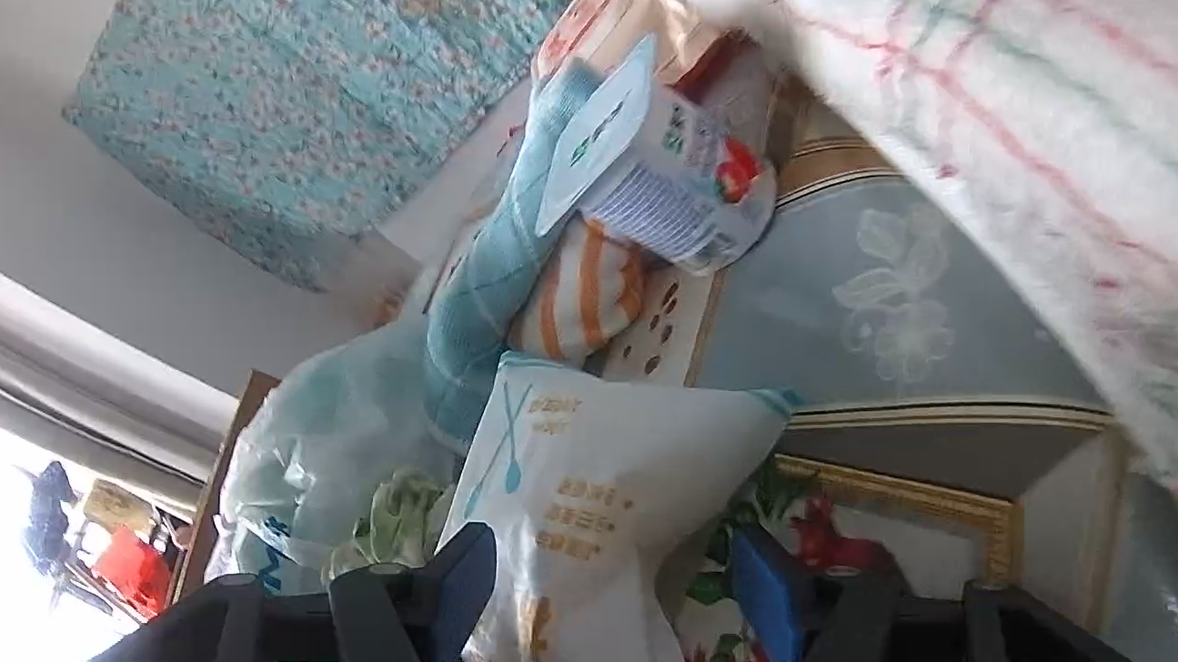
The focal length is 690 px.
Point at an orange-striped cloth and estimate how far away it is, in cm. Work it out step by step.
Pixel: (582, 302)
Endpoints: (541, 278), (627, 326)
Size in pixels = sqrt((627 - 541)**2 + (326 - 278)**2) = 98 px
True size ~ 4.1 cm
Depth = focal length * true size / size in pixels = 690 * 4.1 / 98 = 28.9 cm
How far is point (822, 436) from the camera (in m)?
0.16
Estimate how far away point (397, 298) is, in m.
2.06
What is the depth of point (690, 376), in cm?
22.2
